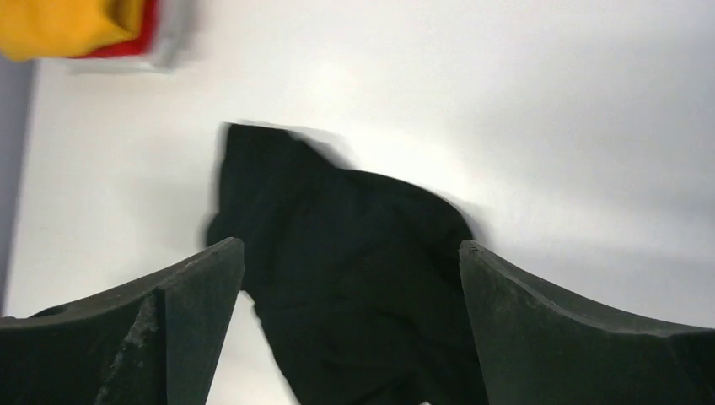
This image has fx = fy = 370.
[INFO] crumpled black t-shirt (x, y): (354, 253)
